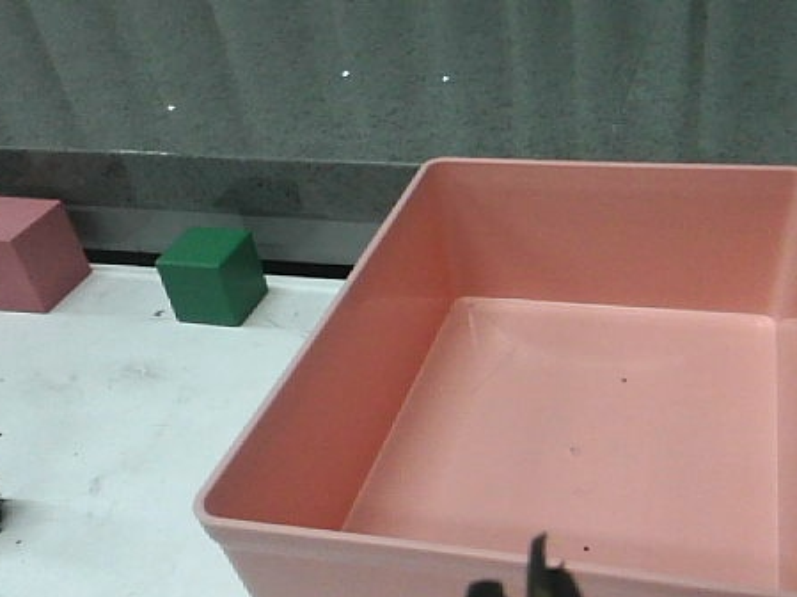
Imagine someone sliding the pink bin @ (574, 350) over to the pink cube @ (18, 256). Right or left, in the image?
Answer:
left
Which lateral direction should the green cube @ (212, 274) be displaced in so that it is horizontally centred in the frame, the camera remaining stationary?
Answer:
right
is the green cube @ (212, 274) too wide for a gripper opening of 15 centimeters?
Answer:
no
Please state whether the pink cube @ (18, 256) is down or up from the pink bin @ (574, 350) in the image frame.
Answer:
up
